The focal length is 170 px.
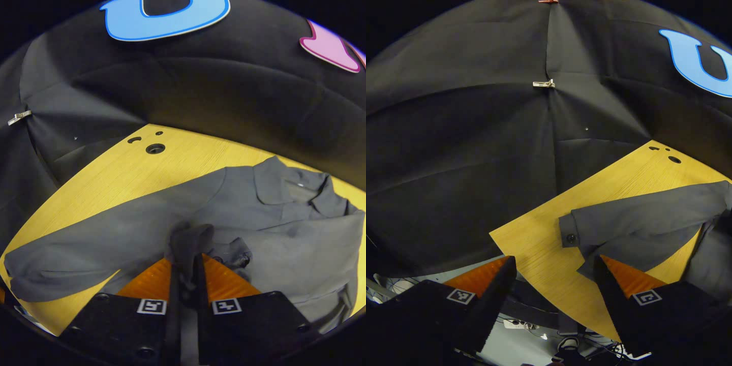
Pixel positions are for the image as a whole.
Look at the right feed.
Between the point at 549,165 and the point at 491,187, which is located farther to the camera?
the point at 549,165

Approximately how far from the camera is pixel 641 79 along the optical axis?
42.4cm

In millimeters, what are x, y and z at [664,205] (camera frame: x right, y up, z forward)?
(243, -52, 278)

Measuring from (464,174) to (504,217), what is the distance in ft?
1.047

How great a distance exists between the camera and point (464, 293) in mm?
64

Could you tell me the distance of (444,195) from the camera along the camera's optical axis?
54.2 cm

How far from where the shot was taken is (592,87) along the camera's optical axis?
22.25 inches

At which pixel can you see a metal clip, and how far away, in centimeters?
[543,83], 53.0 centimeters

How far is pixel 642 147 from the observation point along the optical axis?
22.01 inches

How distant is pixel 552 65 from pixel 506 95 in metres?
0.251

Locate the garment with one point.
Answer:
[719, 264]

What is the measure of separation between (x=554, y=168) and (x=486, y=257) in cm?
71.9

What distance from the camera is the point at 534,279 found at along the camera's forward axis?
0.604 feet

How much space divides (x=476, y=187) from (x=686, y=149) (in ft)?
2.903

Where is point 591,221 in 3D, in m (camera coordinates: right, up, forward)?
(0.067, -0.069, 0.246)

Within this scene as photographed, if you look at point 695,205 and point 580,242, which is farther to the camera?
point 695,205

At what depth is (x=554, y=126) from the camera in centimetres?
65.0

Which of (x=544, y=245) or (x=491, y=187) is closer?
(x=544, y=245)

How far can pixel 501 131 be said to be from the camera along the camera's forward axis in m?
0.552
